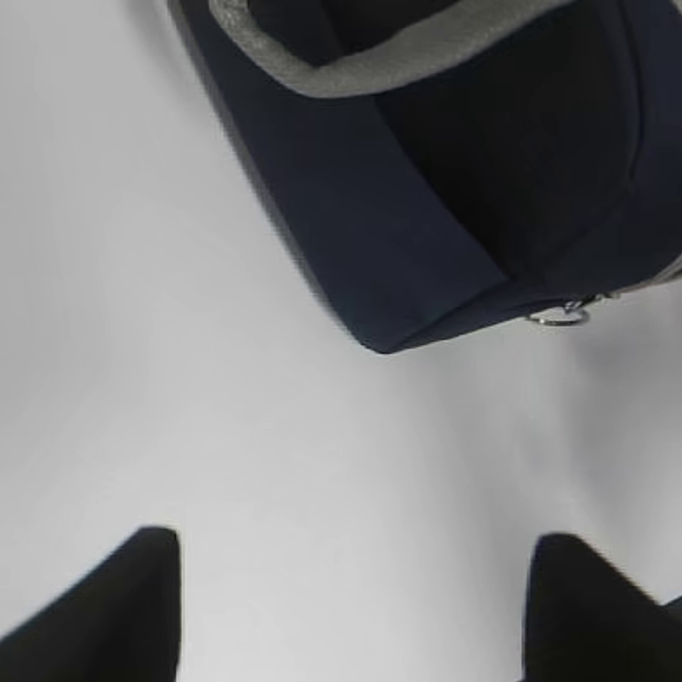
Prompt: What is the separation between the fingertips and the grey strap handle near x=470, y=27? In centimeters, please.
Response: 17.1 centimetres from the fingertips.

